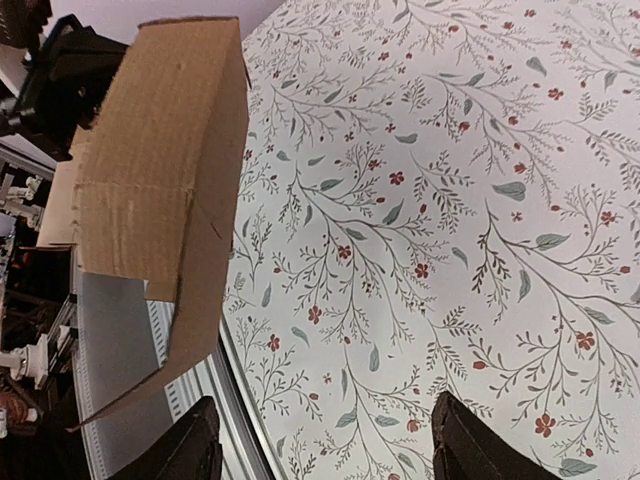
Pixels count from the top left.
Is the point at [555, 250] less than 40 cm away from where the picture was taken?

yes

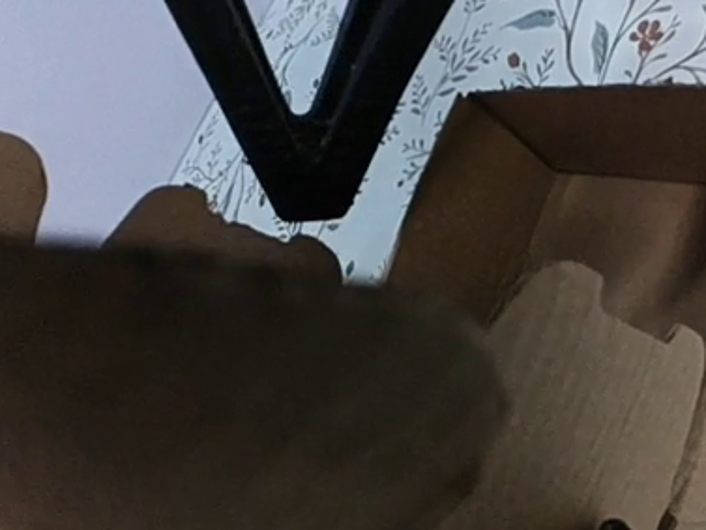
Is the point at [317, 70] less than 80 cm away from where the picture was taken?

yes

